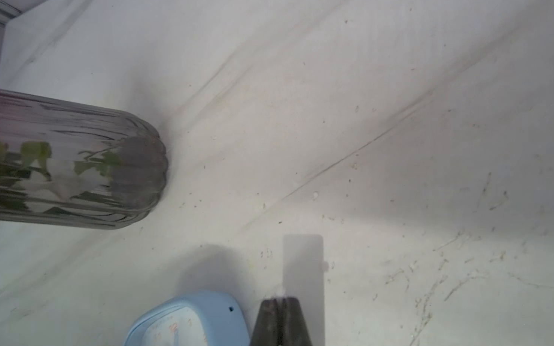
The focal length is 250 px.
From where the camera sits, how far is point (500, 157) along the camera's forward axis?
0.463 feet

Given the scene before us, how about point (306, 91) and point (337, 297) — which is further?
point (306, 91)

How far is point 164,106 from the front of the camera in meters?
0.26

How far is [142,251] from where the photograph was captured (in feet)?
0.81

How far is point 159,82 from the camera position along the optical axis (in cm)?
26.2

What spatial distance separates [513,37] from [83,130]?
0.28m

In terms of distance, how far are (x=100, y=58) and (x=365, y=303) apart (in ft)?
1.25

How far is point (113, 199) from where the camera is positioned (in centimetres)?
20.2

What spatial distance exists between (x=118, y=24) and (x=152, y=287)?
0.29 meters

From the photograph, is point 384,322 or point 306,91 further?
point 306,91

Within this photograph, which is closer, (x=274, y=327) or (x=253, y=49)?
(x=274, y=327)

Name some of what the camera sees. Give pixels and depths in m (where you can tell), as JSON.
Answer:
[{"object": "ribbed smoky glass vase", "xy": [39, 152]}, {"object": "thin frosted white plastic plate", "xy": [302, 261], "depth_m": 0.180}]

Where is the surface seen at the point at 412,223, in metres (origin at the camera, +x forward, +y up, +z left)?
(0.155, -0.029, -0.084)

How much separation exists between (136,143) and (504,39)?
0.872 feet

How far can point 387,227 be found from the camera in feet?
0.53

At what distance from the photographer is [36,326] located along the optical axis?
0.30 metres

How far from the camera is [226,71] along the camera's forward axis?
0.23 meters

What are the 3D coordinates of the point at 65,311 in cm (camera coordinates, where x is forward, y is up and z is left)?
(28.6, -14.5, 23.9)
